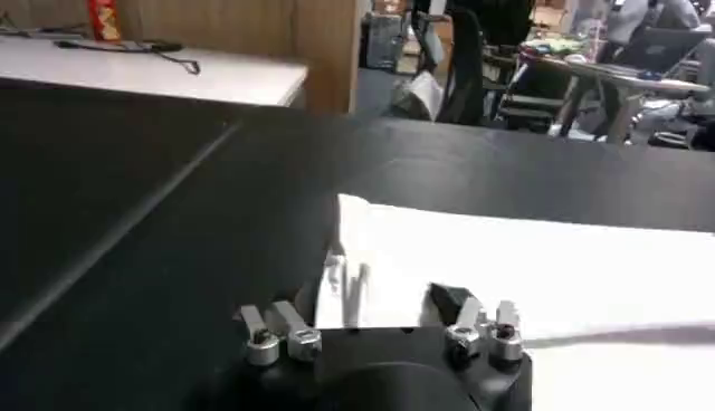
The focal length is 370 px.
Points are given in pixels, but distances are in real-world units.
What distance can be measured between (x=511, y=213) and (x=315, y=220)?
192 mm

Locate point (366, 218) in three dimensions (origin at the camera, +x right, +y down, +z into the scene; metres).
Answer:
(0.010, 0.010, 0.312)

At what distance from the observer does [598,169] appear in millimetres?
490

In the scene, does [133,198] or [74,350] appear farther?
[133,198]

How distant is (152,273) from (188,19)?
4.108 feet

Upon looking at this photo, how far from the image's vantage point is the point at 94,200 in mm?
304

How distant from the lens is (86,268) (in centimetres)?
23.4

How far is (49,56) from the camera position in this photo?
0.818 meters

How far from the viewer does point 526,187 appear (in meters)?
0.420

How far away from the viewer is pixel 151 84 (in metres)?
0.697

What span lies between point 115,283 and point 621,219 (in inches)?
17.40

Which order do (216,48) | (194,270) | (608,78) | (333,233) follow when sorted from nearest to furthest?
(194,270) < (333,233) < (216,48) < (608,78)

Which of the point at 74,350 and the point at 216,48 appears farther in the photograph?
the point at 216,48

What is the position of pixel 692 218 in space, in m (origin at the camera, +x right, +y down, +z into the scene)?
(0.352, 0.013, 0.383)

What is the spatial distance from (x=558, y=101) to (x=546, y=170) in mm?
3841

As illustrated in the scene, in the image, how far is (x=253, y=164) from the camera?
39.9 cm

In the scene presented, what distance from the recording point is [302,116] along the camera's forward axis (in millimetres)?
573

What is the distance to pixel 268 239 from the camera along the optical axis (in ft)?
0.935

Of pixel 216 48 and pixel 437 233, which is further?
pixel 216 48

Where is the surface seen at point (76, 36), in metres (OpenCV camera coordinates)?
(-0.815, -0.497, 1.073)

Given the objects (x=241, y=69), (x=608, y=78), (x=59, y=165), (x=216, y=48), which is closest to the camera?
(x=59, y=165)

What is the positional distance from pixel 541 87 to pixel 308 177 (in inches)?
158.03

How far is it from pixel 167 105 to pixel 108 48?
1.978 feet
